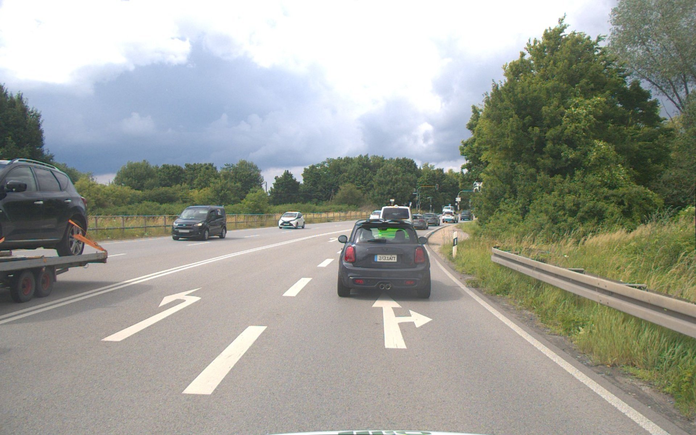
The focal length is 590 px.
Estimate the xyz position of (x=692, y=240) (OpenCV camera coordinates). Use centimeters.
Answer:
(885, 65, 1530)

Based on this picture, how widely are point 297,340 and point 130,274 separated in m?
8.42

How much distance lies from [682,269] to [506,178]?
651 inches

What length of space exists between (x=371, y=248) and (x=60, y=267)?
598 cm

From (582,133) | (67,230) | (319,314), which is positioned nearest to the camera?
(319,314)

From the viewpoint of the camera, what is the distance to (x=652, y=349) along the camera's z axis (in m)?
6.06

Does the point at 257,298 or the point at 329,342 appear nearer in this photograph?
the point at 329,342

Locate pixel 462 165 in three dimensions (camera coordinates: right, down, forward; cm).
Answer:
(798, -339, 4302)

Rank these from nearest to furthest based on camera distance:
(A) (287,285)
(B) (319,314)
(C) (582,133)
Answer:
1. (B) (319,314)
2. (A) (287,285)
3. (C) (582,133)

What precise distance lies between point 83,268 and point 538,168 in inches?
864

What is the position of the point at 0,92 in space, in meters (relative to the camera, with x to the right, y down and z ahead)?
(-32.54, -10.65, 53.87)

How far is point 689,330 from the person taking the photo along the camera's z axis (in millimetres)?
5464

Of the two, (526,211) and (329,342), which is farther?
(526,211)

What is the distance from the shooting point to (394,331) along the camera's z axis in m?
7.77

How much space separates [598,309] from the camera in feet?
24.7

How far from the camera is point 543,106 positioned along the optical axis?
27.4 metres

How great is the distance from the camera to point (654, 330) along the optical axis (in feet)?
20.5

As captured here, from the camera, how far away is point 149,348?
21.6ft

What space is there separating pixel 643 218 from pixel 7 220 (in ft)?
97.0

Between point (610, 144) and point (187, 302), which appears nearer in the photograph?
point (187, 302)

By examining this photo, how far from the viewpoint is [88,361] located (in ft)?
19.4

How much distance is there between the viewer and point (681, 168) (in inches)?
1191

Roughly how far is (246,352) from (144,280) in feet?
23.8
